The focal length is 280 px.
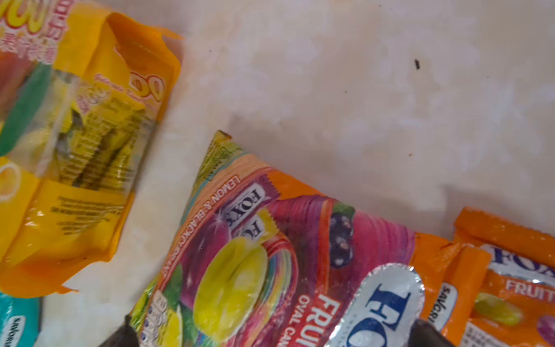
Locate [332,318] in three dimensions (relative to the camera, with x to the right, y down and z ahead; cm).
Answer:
(2.5, 6.2, 12.5)

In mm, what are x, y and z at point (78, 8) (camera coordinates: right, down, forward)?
(-102, -79, 141)

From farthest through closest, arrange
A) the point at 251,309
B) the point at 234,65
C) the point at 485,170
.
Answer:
the point at 234,65 → the point at 485,170 → the point at 251,309

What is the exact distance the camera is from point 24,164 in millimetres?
136

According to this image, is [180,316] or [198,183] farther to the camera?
[198,183]

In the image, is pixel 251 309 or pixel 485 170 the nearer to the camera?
pixel 251 309

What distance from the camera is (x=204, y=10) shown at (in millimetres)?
198

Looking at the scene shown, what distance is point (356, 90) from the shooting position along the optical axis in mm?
171

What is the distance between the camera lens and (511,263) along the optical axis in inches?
5.10

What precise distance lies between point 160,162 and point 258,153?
71mm

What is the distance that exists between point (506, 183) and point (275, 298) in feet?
0.442

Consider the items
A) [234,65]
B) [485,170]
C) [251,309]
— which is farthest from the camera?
[234,65]

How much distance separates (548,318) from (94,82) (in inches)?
9.13

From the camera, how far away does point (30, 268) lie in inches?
5.40

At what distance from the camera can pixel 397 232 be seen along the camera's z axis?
130 mm

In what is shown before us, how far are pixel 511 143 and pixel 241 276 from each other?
0.158 metres

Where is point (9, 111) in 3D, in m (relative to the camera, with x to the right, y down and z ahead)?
(-0.147, -0.032, 0.148)

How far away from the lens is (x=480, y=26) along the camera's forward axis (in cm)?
16.2

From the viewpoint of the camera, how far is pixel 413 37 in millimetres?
168

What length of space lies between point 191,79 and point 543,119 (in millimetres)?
209

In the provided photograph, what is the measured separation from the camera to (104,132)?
0.149 metres

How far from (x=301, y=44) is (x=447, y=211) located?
0.128m
